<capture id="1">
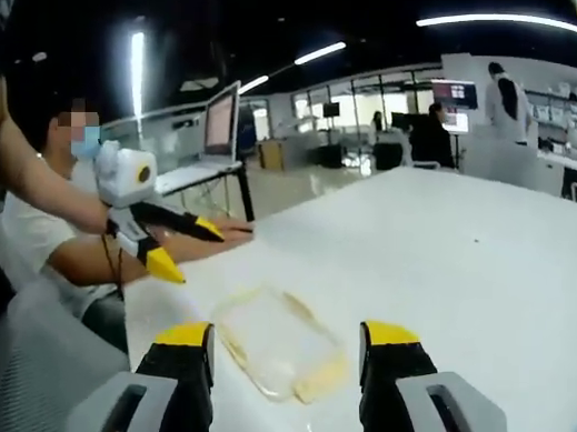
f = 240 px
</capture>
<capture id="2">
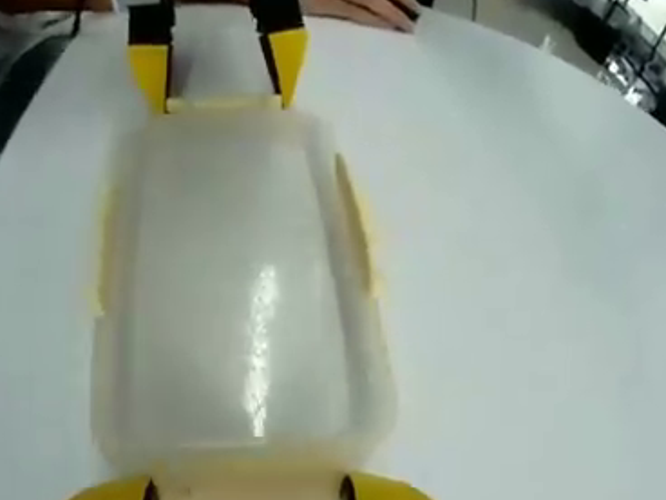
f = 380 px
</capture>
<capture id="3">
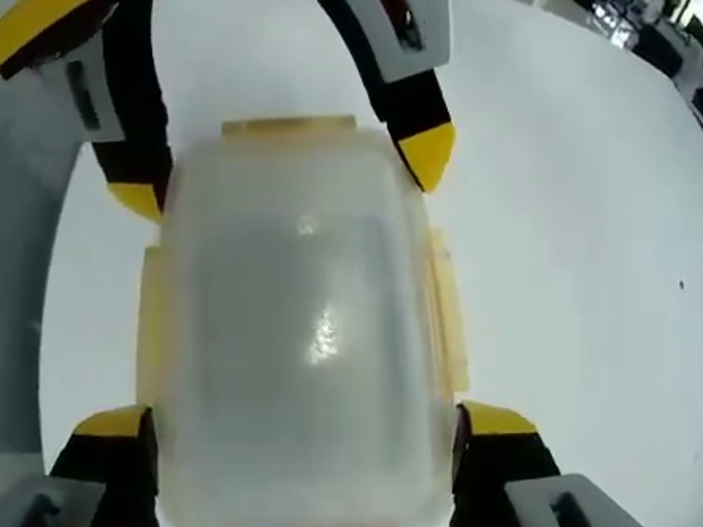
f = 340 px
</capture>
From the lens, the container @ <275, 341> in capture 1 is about 0.3 meters away.
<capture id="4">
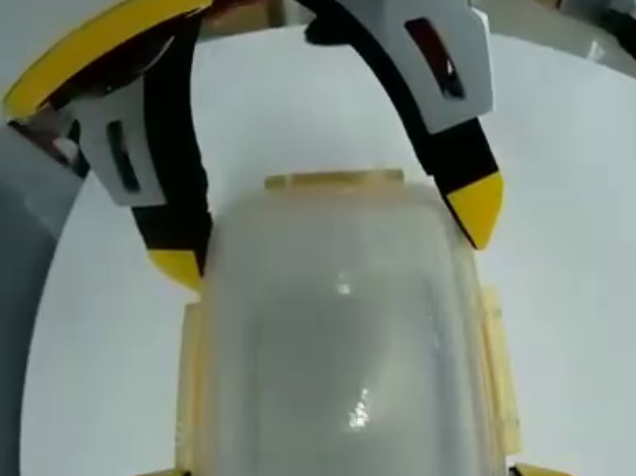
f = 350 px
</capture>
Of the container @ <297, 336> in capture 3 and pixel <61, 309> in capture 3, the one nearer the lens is the container @ <297, 336> in capture 3.
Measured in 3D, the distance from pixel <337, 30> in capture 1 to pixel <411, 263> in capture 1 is 4.6 meters.
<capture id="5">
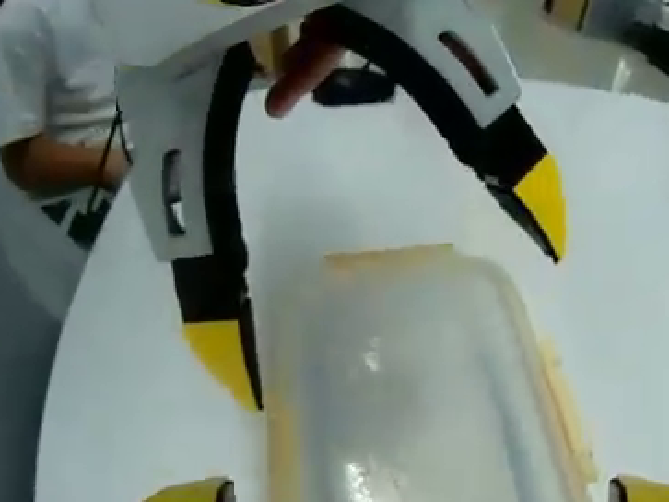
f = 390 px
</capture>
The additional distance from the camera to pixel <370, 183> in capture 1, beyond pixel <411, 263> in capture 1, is 0.5 meters.
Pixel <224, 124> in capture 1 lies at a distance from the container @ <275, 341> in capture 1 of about 0.6 meters.
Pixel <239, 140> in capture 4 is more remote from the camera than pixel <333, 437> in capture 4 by 0.2 meters.
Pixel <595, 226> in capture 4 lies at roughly 0.2 meters from the camera.
